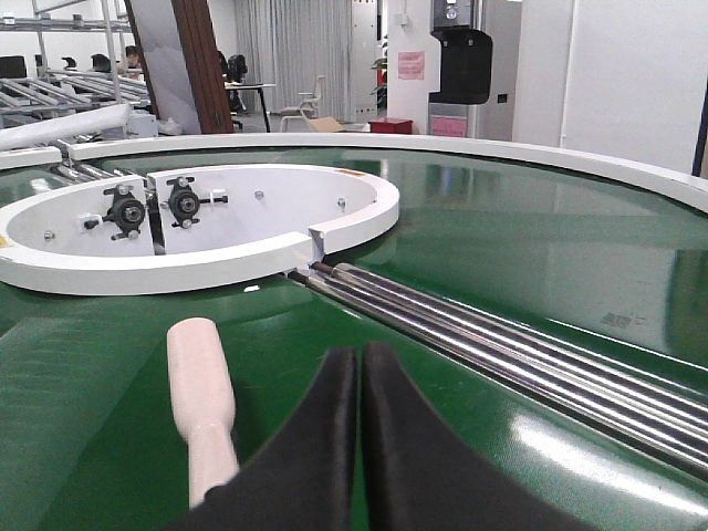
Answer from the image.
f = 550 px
depth check: the broom located at (x=200, y=387) vs the point at (x=645, y=17), which is farther -> the point at (x=645, y=17)
Could you estimate how far the green conveyor located at (x=530, y=243) is from the camera? Round it. Say it as you would aloud. -> seventy-eight centimetres
If I'm looking through this camera, how far away is the point at (x=100, y=221)? Round it. Say it as you would aloud. -> one hundred centimetres
The point at (x=115, y=239) further away than the point at (x=627, y=493)? -> yes
What's the camera's distance to the point at (x=47, y=503)? Round it. Say it as you would aloud. -> thirty-three centimetres
Estimate the true distance between the green conveyor located at (x=530, y=243) and the broom located at (x=200, y=387). Round it. Say it as you would aloud. -> fifty-six centimetres
The point at (x=623, y=467) and the point at (x=471, y=236): which is further from the camera? -> the point at (x=471, y=236)
